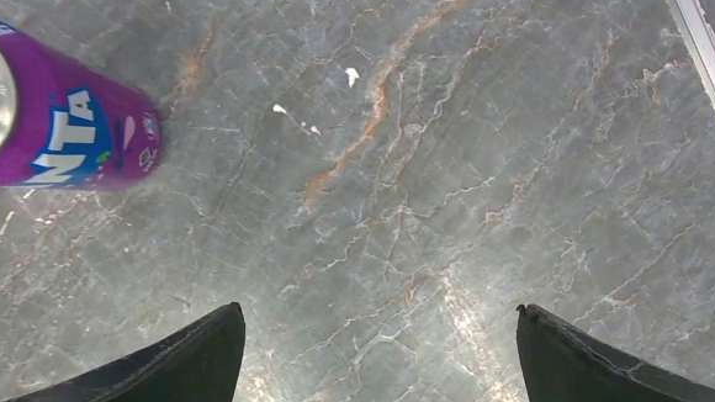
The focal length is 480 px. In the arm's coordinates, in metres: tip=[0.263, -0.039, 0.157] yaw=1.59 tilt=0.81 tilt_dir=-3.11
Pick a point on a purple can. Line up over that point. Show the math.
Purple can: pixel (68, 128)
Where the gripper would land: (381, 273)
Error right in the image ≈ -0.129 m
Error up in the image ≈ 0.069 m
Image right, in the arm's axes = (cos(yaw), sin(yaw)) = (cos(1.59), sin(1.59)) = (-0.019, 1.000)
Image up, in the arm's axes = (-sin(yaw), cos(yaw)) = (-1.000, -0.019)
Move = error right × image right + error up × image up = -0.129 × (-0.019, 1.000) + 0.069 × (-1.000, -0.019) = (-0.067, -0.130) m
New position = tip + move = (0.263, -0.039) + (-0.067, -0.130) = (0.196, -0.169) m
Distance to move = √((-0.067)² + (-0.130)²) = 0.146 m
Lined up before moving (within 0.02 m)? 0.146 ≥ 0.02, so no
